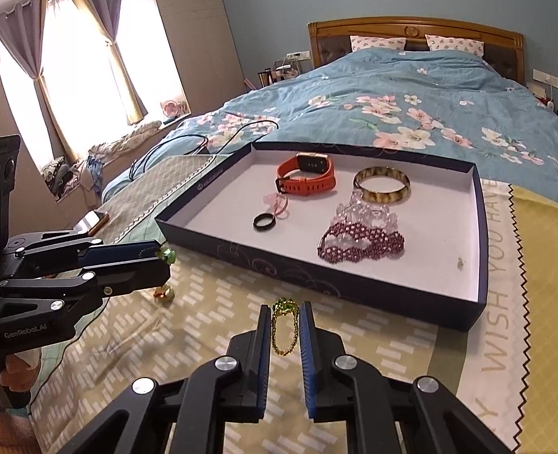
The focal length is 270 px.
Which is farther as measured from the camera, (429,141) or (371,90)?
(371,90)

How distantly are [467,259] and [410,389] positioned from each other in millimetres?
160

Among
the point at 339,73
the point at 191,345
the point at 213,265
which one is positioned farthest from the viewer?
the point at 339,73

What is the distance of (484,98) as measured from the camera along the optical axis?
2.594 feet

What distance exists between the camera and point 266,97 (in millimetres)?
1199

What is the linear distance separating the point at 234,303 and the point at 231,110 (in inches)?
43.83

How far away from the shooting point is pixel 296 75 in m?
2.234

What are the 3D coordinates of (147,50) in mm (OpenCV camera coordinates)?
(-1269, -1732, 1948)

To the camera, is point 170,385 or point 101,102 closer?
point 170,385

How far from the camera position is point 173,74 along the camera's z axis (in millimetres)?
2069

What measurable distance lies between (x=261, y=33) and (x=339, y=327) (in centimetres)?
290.0

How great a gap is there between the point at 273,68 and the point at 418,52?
1.478 m

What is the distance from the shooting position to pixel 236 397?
0.066m

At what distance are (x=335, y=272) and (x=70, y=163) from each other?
2.423 m

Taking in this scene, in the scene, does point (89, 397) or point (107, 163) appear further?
point (107, 163)

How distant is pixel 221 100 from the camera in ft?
8.332

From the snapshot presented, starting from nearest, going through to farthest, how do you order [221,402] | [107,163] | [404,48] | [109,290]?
1. [221,402]
2. [109,290]
3. [404,48]
4. [107,163]

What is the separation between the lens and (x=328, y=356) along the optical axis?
0.273 ft

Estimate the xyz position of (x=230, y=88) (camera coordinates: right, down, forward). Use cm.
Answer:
(-52.0, -150.0, 258.3)

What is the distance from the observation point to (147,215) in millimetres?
340

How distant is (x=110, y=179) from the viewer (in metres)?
1.809

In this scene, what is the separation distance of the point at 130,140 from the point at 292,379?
2271mm

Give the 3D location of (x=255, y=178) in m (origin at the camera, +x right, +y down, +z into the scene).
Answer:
(-0.031, -0.064, 0.346)
